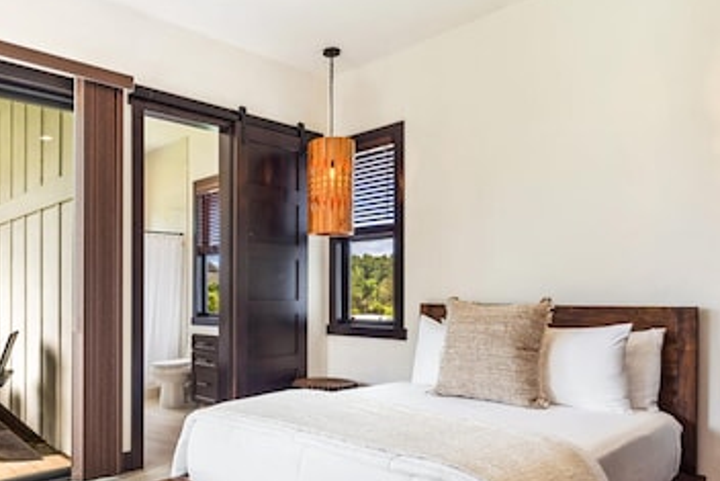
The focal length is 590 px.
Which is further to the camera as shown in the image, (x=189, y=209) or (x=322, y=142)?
(x=189, y=209)

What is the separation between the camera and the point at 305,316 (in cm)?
498

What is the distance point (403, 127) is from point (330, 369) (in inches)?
81.4

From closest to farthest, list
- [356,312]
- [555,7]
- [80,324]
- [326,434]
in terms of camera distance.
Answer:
[326,434] → [80,324] → [555,7] → [356,312]

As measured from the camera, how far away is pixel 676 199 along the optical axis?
3.57 metres

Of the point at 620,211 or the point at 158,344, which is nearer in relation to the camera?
the point at 620,211

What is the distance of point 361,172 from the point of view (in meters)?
5.07

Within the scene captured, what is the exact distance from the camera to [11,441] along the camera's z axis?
12.4 ft

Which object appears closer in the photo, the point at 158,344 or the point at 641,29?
the point at 641,29

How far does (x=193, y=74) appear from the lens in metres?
4.21

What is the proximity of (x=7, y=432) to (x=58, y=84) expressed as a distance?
257 cm

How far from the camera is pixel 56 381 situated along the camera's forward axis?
3.71m

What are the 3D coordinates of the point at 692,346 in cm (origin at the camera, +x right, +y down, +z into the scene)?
(167, 58, 338)

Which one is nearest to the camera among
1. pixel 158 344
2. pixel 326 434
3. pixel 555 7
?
pixel 326 434

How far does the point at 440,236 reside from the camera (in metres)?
4.48

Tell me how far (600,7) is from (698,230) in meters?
1.42

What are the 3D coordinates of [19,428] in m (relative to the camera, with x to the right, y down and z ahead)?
(-2.58, 1.42, 3.94)

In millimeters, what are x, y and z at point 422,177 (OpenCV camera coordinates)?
(417, -447, 4618)

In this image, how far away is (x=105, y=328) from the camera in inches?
135

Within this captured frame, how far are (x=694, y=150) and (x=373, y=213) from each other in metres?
2.15

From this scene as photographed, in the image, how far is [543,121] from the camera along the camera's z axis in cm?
409

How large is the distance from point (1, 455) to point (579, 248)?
3990 millimetres

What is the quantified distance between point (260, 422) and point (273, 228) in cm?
252
